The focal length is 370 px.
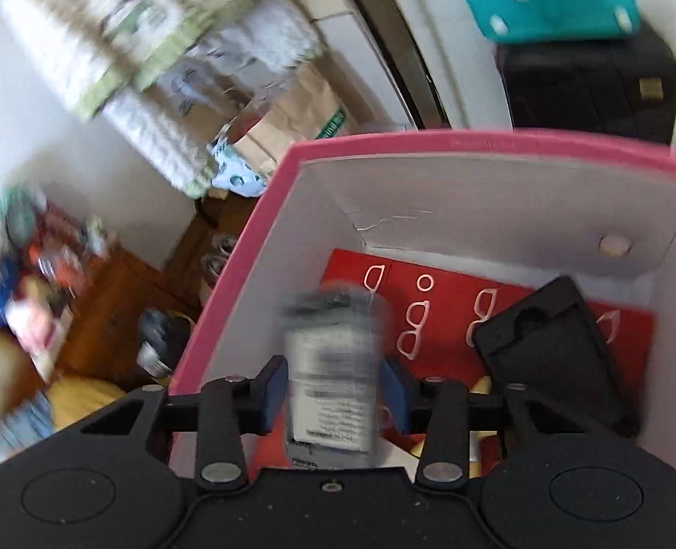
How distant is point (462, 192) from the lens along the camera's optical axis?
7.20 inches

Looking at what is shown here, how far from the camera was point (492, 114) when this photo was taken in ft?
2.932

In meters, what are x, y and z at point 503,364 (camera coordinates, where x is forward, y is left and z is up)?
(0.167, -0.081, -0.044)

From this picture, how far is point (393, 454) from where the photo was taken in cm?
16.9

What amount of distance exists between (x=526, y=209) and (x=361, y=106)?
1151mm

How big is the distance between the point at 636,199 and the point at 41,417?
130.5cm

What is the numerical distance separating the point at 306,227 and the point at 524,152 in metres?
0.127

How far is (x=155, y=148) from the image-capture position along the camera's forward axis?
2.498 ft

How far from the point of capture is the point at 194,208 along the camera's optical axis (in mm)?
1503

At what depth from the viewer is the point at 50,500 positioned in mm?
39

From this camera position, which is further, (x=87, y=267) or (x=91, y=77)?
(x=87, y=267)

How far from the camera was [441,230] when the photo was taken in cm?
21.5

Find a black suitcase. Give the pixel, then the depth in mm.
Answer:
[587, 83], 477 mm

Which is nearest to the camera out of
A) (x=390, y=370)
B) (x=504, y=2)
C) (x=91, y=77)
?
(x=390, y=370)

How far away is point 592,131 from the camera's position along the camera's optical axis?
1.833 ft

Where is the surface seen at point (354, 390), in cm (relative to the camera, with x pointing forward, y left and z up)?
(14.0, -0.6, -4.5)

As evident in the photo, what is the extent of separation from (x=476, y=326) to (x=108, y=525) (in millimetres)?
187

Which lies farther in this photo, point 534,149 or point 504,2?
point 504,2
